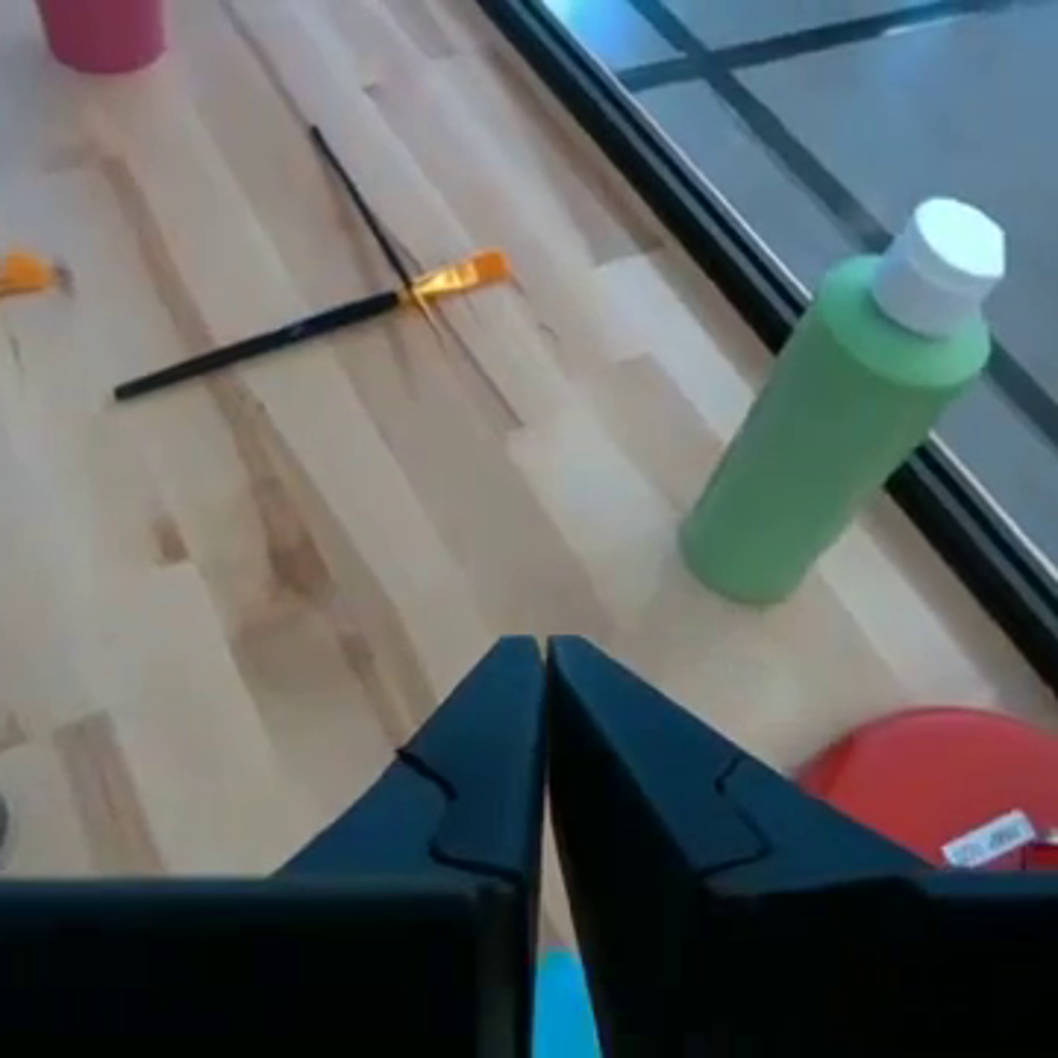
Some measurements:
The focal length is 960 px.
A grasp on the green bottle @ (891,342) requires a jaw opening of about 4.7 centimeters.
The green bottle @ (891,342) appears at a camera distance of 25.8 centimeters.
